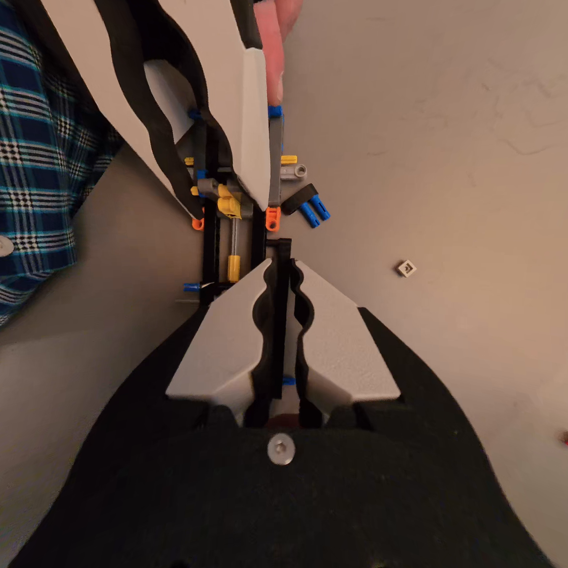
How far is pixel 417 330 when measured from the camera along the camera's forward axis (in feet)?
0.497

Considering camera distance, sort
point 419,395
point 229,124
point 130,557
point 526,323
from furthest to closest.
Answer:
point 526,323 > point 229,124 > point 419,395 > point 130,557

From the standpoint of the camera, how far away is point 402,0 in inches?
5.80

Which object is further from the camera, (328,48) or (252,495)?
(328,48)

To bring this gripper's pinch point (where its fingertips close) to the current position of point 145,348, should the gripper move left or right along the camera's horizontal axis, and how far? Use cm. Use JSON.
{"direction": "left", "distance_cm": 9.5}

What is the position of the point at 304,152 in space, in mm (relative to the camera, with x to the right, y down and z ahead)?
(13, -85, 154)

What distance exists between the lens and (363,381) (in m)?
0.067

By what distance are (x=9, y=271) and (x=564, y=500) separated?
0.336 m

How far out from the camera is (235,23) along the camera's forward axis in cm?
8.0

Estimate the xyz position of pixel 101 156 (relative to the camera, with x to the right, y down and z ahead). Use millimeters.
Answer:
(-126, -88, 164)

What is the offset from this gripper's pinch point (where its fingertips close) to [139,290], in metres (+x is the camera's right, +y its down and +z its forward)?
(-0.099, 0.019, 0.010)

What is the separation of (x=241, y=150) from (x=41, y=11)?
0.288ft

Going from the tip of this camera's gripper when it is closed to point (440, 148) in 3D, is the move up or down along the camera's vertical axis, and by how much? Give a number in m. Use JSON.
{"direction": "up", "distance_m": 0.069}

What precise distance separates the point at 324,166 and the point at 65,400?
0.783 ft

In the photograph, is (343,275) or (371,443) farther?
(343,275)

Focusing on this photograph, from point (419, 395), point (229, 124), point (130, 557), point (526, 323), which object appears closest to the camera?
point (130, 557)

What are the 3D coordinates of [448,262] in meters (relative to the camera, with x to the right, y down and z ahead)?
(0.103, -0.013, 0.149)

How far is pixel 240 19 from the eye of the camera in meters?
0.079

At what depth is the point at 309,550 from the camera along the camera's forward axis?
3.8cm

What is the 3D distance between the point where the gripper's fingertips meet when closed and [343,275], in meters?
0.039

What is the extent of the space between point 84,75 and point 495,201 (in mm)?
223

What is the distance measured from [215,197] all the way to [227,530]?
13.6 centimetres

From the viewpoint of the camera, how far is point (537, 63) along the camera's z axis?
0.143 m

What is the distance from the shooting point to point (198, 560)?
0.037 metres

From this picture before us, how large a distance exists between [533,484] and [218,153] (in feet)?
0.931

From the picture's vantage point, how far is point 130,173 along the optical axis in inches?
6.35
